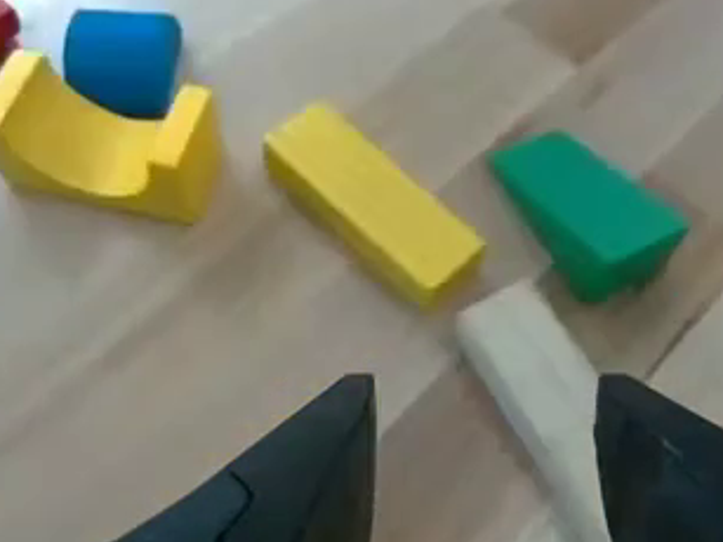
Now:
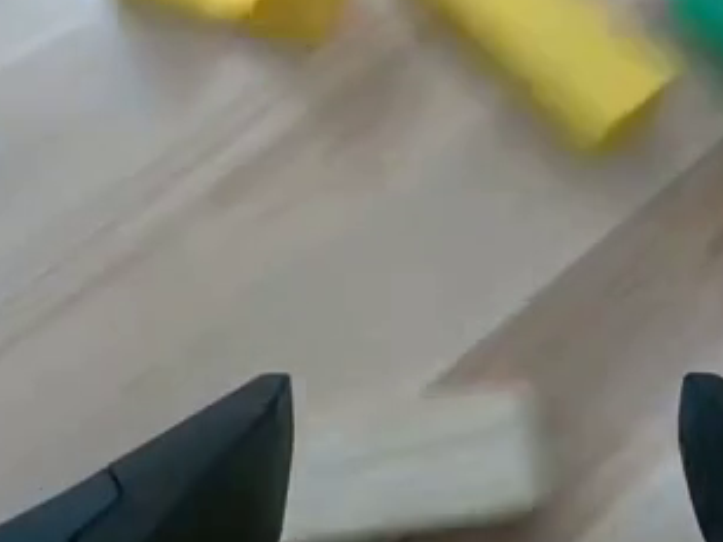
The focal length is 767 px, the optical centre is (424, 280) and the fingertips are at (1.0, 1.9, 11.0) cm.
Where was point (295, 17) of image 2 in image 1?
[174, 202]
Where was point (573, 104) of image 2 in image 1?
[412, 265]
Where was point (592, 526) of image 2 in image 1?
out of view
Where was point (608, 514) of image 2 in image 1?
out of view
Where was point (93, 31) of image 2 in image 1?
out of view
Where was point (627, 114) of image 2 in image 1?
[454, 272]
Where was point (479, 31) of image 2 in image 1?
[331, 209]
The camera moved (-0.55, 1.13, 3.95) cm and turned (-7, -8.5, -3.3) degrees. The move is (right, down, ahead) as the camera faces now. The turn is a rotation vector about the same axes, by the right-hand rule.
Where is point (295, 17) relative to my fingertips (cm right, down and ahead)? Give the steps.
Same point in image 1: (174, 202)
Lens distortion: small
With the camera's turn undone = (174, 202) rotated by (7, 8.5, 3.3) degrees = (299, 99)
Shift in y = 99 - 17 = 82 px
Pixels from centre = 99 - 280 = -181 px
Depth = (focal length · move down - pixels from centre · move ahead) / shift = (767 · 1.13 - (-181) · 3.95) / 82 = (866.71 - (-714.95)) / 82 = 1581.66 / 82 = 19.3 cm
Right of the camera = (x - centre x) · depth / focal length = (295 - 424) · 19.3 / 767 = -3.2 cm
Down from the camera = (y - centre y) · depth / focal length = (17 - 280) · 19.3 / 767 = -6.6 cm
Offset = (right, down, depth) - fingertips = (-3.2, -6.6, 19.3) - (1.0, 1.9, 11.0) = (-4.2, -8.5, 8.3) cm
Is that point where the fingertips would close? no
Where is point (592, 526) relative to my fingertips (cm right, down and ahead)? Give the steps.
Same point in image 1: out of view, so can't triangulate
Estimated depth ≈ 15.6 cm
Right of the camera = (x - centre x) · depth / focal length = (592 - 424) · 15.6 / 767 = 3.4 cm
Down from the camera = (y - centre y) · depth / focal length = (526 - 280) · 15.6 / 767 = 5.0 cm
Offset = (right, down, depth) - fingertips = (3.4, 5.0, 15.6) - (1.0, 1.9, 11.0) = (2.4, 3.1, 4.6) cm
Is that point where the fingertips would close? no
